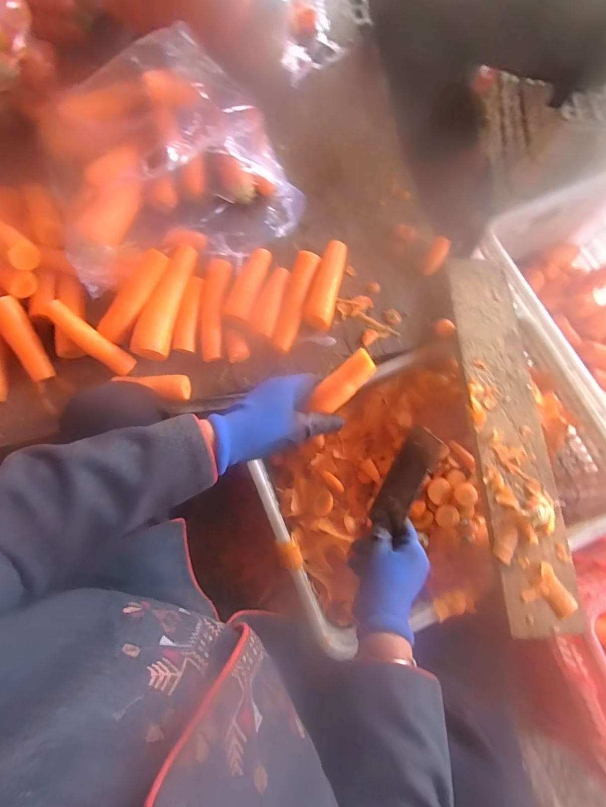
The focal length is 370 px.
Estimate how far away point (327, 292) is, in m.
0.584
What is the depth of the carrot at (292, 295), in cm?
58.6
